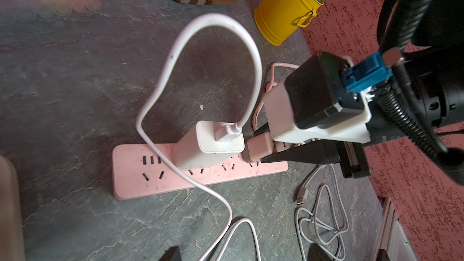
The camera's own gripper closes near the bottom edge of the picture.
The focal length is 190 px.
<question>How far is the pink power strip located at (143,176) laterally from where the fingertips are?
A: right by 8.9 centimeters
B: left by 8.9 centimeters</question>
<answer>B</answer>
